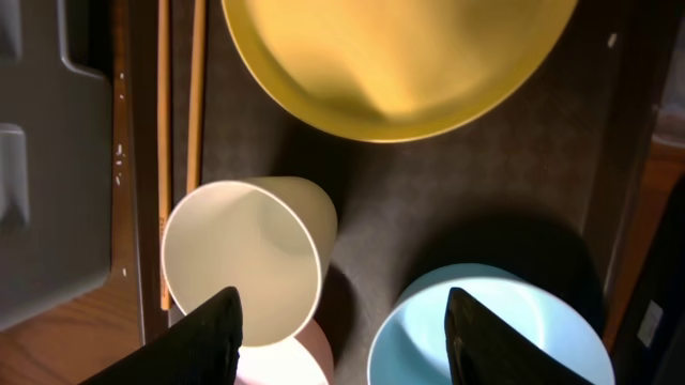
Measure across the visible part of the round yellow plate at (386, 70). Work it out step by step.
True size ≈ 15.3 cm
Opposite edges: (250, 71), (533, 71)
Size in the image = 533 - 250 = 283 px
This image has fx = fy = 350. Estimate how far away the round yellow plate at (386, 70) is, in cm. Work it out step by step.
Depth = focal length × true size / size in the image = 350 × 15.3 / 283 = 18.9 cm
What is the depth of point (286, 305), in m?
0.181
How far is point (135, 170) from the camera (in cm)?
24.9
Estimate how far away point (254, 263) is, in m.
0.207
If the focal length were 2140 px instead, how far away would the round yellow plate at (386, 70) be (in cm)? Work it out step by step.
Depth = focal length × true size / size in the image = 2140 × 15.3 / 283 = 115.7 cm
